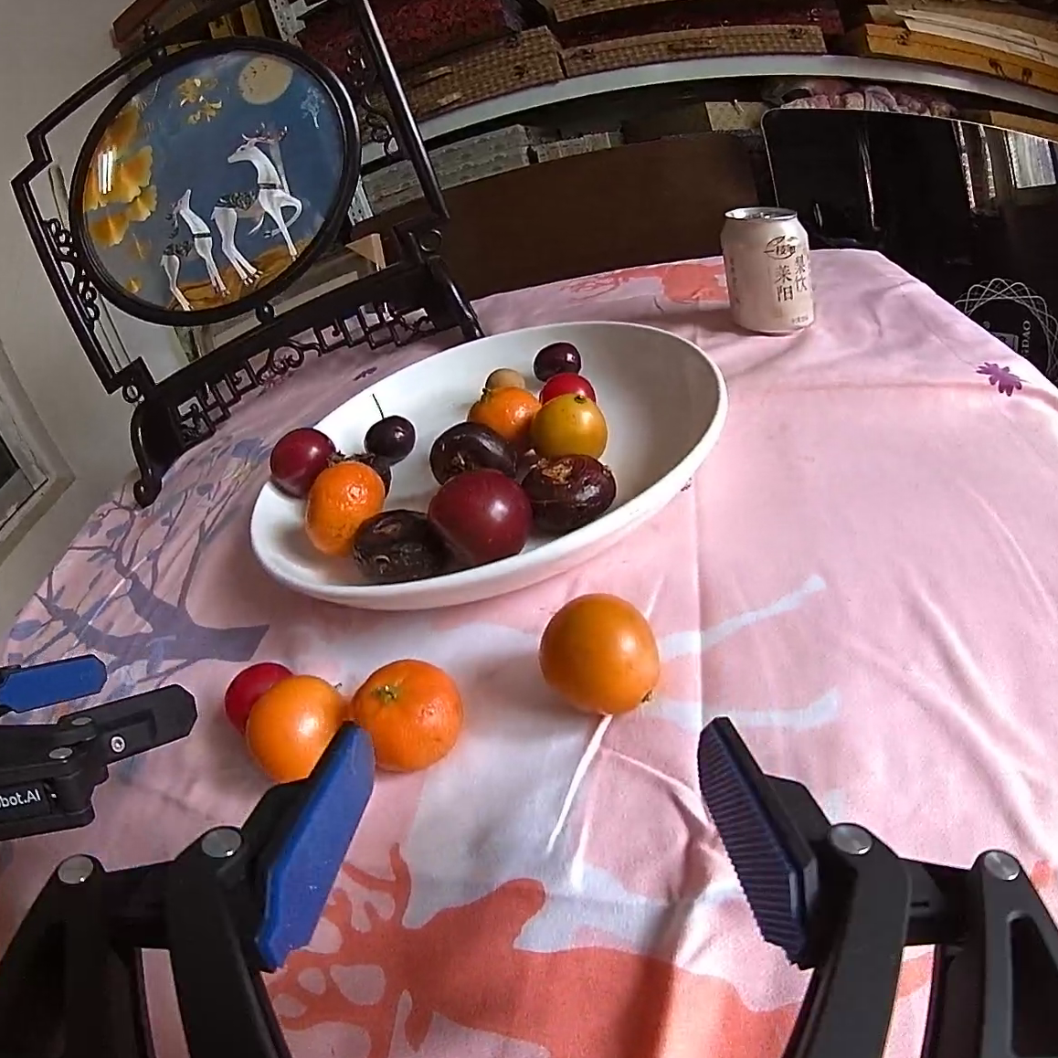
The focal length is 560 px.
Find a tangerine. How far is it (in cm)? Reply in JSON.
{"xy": [407, 706], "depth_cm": 16.9}
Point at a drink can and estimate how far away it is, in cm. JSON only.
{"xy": [767, 248], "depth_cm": 31.0}
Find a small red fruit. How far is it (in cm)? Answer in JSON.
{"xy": [239, 703], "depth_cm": 19.1}
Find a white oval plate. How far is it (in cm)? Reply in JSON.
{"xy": [661, 393], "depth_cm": 29.1}
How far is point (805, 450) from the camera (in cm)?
24.3
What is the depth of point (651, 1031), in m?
0.103
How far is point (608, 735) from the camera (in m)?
0.172
